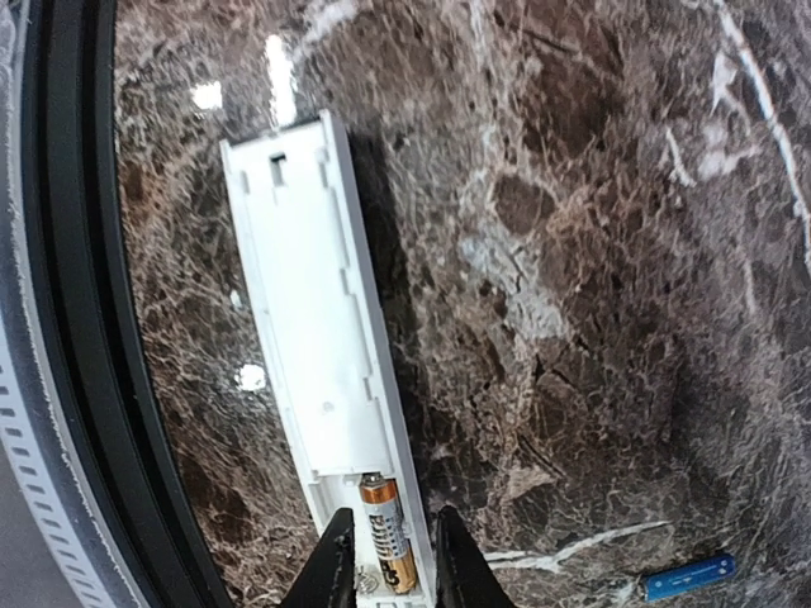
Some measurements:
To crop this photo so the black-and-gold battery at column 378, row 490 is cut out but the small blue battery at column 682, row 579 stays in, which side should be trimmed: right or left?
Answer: Left
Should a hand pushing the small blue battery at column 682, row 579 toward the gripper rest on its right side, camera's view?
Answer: Yes
